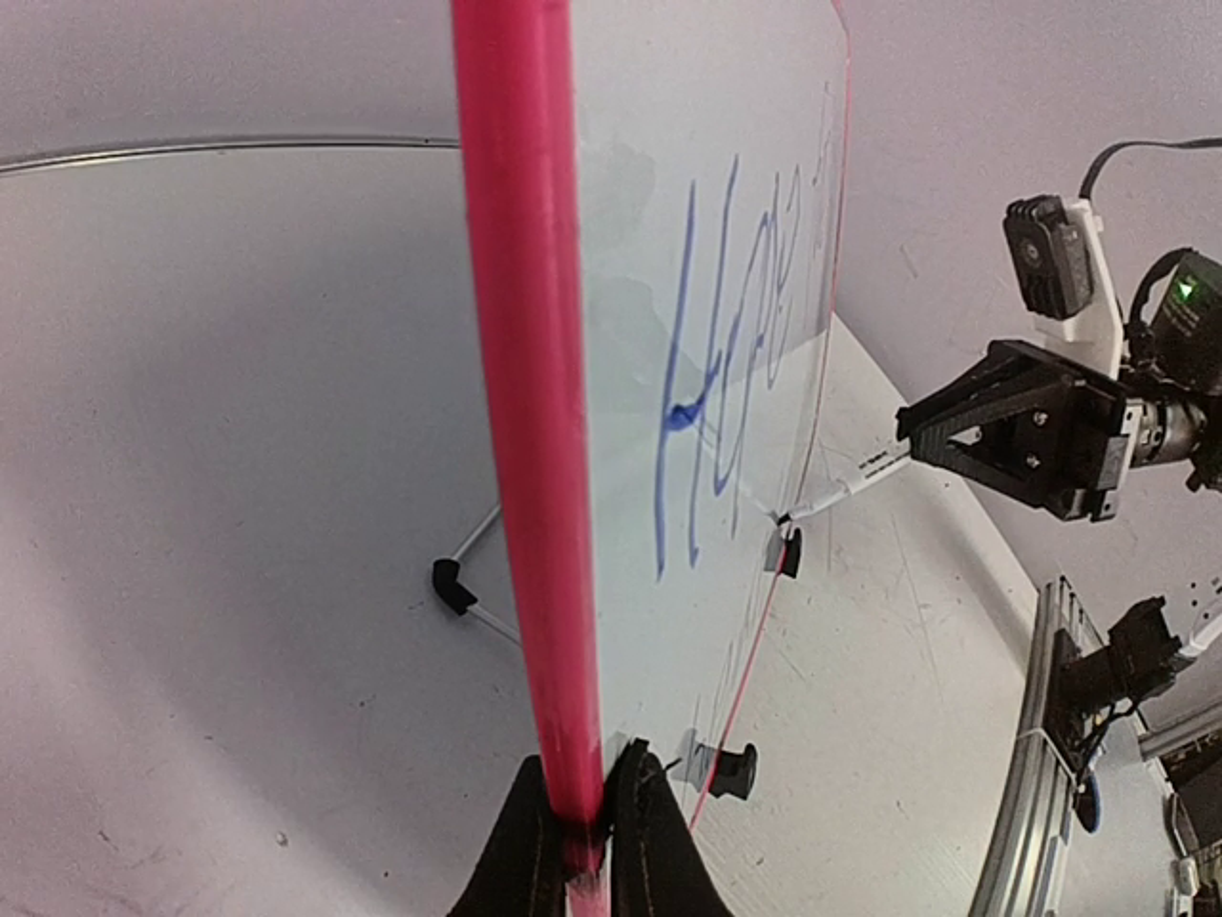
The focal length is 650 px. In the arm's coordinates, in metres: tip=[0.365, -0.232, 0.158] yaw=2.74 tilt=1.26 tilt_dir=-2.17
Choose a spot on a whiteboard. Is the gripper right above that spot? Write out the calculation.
Whiteboard: pixel (684, 123)
Where the gripper would land: (368, 851)
Offset right in the image: about -0.036 m, after correcting for the viewing angle (in raw pixels, the point is right of the landing spot)
Offset up in the image: about 0.038 m
Image right, in the arm's axes = (cos(yaw), sin(yaw)) = (cos(2.74), sin(2.74)) = (-0.920, 0.391)
Image up, in the arm's axes = (-sin(yaw), cos(yaw)) = (-0.391, -0.920)
Move = offset right * image right + offset up * image up = -0.036 * (-0.920, 0.391) + 0.038 * (-0.391, -0.920) = (0.018, -0.049) m
Target = tip + move = (0.365, -0.232) + (0.018, -0.049) = (0.383, -0.281) m
Length of the move = sqrt(0.018^2 + (-0.049)^2) = 0.052 m
Lined up (within 0.02 m)? 0.052 >= 0.02, so no
